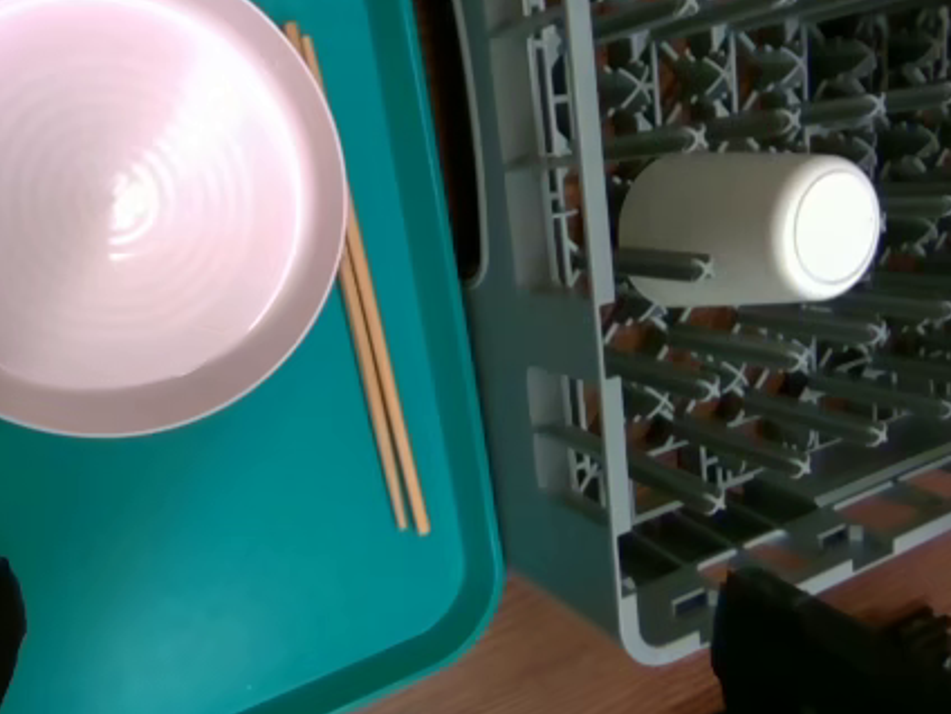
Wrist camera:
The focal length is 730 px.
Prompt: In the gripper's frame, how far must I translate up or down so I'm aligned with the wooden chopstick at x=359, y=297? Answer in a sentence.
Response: The TCP, moving up or down in the gripper's own frame to center on the wooden chopstick at x=359, y=297, needs to go 6 cm down.

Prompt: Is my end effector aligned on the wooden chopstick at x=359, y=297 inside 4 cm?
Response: no

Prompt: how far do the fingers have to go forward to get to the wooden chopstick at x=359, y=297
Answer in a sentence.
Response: That'd be 24 cm.

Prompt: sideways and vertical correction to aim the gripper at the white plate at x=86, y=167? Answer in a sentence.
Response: The move is 11 cm left and 1 cm up.

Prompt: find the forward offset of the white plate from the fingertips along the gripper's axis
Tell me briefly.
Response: 22 cm from the fingertips.

